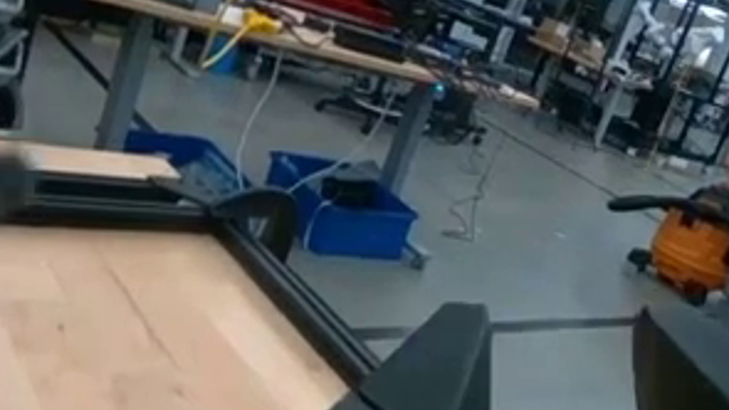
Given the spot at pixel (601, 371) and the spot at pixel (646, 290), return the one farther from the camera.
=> the spot at pixel (646, 290)
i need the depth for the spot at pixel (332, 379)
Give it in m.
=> roughly 0.61 m
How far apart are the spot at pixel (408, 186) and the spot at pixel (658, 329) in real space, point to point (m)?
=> roughly 3.77 m
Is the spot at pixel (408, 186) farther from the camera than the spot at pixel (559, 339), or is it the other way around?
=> the spot at pixel (408, 186)
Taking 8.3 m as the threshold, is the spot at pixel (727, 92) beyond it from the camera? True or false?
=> false
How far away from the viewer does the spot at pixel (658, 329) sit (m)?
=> roughly 0.09 m
